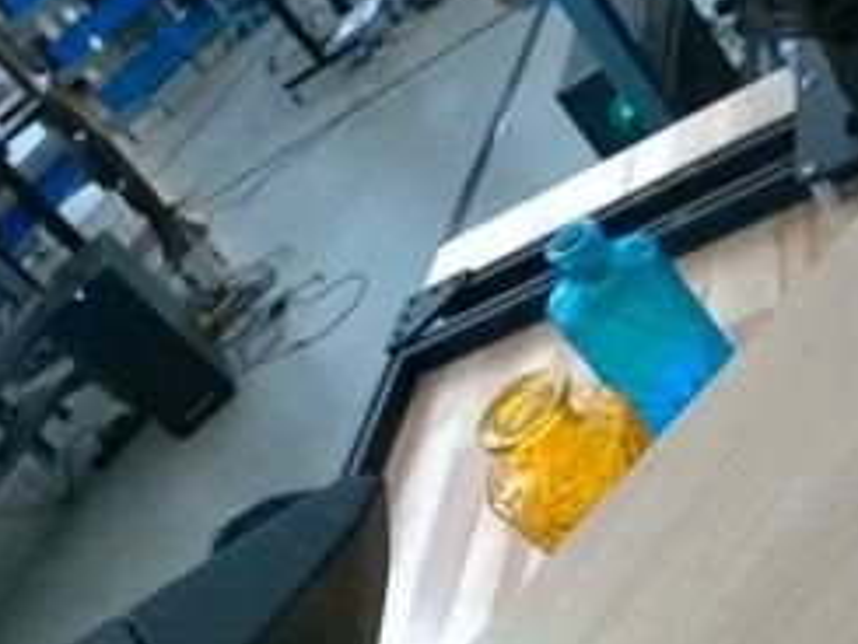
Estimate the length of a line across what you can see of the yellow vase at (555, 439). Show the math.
True size ~ 6.5 cm
Edge pixels: (495, 506), (601, 389)
Apparent size = sqrt((601 - 495)**2 + (506 - 389)**2) = 158 px
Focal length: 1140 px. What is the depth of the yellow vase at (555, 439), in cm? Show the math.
Depth = focal length * true size / apparent size = 1140 * 6.5 / 158 = 46.9 cm
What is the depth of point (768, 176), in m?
0.676
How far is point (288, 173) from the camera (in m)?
5.032
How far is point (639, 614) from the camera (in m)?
0.263
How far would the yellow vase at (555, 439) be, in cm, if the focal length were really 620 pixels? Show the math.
Depth = focal length * true size / apparent size = 620 * 6.5 / 158 = 25.5 cm
